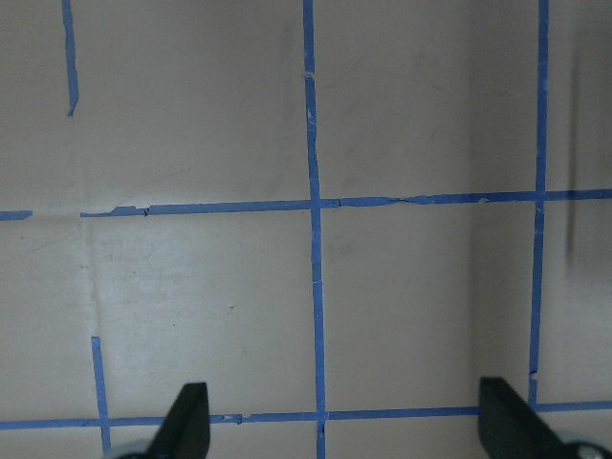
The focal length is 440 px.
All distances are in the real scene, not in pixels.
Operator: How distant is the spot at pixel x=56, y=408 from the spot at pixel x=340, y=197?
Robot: 15.8 inches
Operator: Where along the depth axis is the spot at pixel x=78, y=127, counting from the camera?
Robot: 18.2 inches
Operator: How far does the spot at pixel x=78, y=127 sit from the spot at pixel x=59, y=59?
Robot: 2.8 inches
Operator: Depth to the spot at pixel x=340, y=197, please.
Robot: 18.6 inches
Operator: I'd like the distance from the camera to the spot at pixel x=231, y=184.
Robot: 18.5 inches
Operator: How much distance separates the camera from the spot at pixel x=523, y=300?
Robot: 19.1 inches
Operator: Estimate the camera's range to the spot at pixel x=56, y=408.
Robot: 19.8 inches
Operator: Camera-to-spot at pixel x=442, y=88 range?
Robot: 18.0 inches
